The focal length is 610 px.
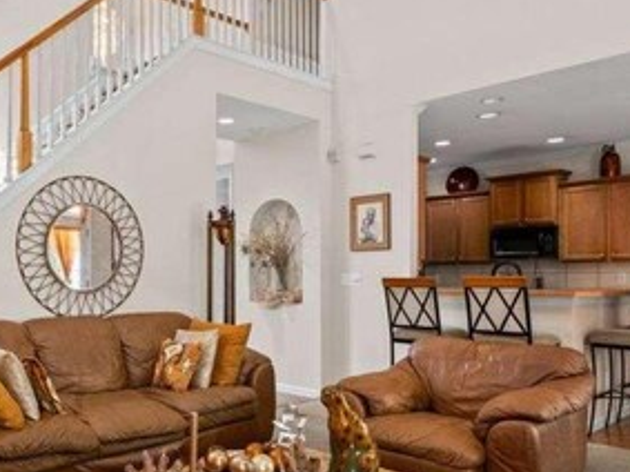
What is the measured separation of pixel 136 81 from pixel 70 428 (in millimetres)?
2850

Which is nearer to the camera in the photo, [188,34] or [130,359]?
[130,359]

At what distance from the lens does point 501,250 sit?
843cm

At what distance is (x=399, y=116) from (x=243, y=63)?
1.53m

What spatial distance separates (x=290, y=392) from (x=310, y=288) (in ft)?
3.59

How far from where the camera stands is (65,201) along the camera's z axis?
4098 mm

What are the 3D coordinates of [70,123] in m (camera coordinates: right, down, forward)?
(-1.84, -0.85, 4.37)

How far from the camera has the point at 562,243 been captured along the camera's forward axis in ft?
26.7

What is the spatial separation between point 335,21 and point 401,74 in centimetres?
104

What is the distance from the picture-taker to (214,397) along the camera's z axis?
12.6ft

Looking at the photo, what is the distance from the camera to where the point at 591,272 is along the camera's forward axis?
831 cm

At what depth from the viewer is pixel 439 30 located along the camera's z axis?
231 inches

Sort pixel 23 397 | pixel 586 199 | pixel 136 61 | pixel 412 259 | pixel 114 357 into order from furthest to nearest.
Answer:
pixel 586 199, pixel 412 259, pixel 136 61, pixel 114 357, pixel 23 397

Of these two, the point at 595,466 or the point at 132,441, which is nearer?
the point at 132,441

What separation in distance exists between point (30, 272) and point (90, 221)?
65 centimetres

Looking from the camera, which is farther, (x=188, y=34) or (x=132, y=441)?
(x=188, y=34)

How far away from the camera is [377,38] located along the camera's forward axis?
6272 millimetres

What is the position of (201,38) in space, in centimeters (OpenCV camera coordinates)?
(-99, -164, 519)

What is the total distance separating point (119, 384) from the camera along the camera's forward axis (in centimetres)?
387

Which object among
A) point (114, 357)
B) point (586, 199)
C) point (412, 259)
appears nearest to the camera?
point (114, 357)

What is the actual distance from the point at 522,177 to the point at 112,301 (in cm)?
565

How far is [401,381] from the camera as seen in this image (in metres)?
3.87

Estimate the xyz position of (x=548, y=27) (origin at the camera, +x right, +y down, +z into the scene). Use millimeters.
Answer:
(1643, -1538, 5335)
